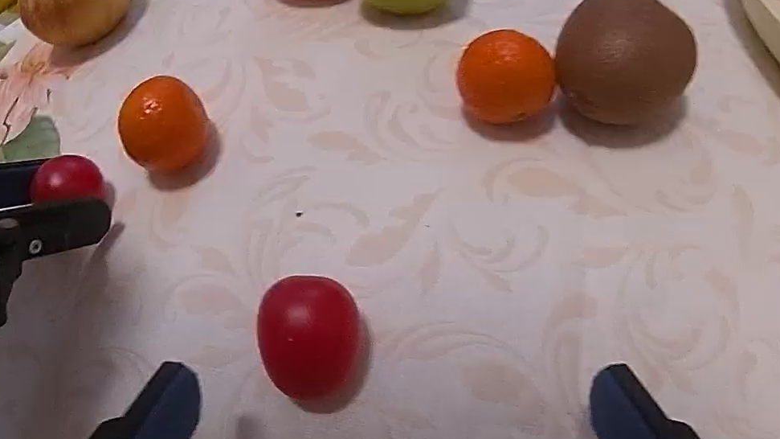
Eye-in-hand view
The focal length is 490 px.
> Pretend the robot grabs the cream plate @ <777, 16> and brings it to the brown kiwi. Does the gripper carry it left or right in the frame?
left
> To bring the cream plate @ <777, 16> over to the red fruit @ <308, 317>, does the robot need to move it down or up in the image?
down
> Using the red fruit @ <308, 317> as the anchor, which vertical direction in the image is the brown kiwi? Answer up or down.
up
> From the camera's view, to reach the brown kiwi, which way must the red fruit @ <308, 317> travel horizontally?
right
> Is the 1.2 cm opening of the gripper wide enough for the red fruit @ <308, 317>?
no
